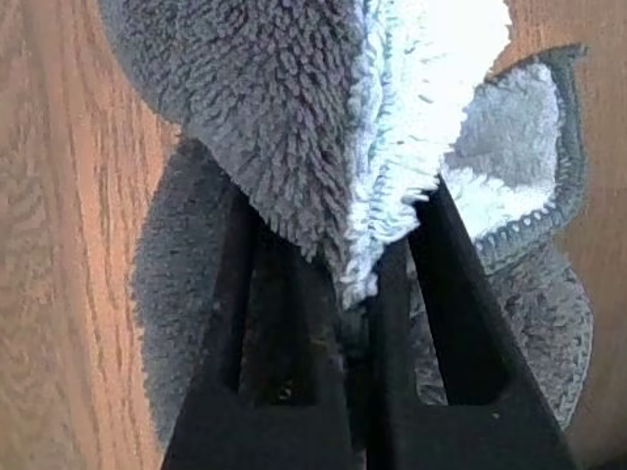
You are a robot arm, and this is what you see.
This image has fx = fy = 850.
From where the picture was taken, point 610,334 is about 56.0 centimeters away.
The distance from the camera to point 529,37 comes out to 47.0 centimeters.
From the lens, point 28,261 is about 51.5 centimeters away.
The camera sees point 11,356 at a depth of 54.5 centimeters.
Point 42,80 lies at roughly 46.3 centimeters from the camera.
In the real scene, point 121,451 and point 610,334 are separated by 33.3 centimeters, point to point.
The distance from the camera to point 117,346 is 54.7 centimeters.
Point 121,451 is at a depth of 58.6 centimeters.
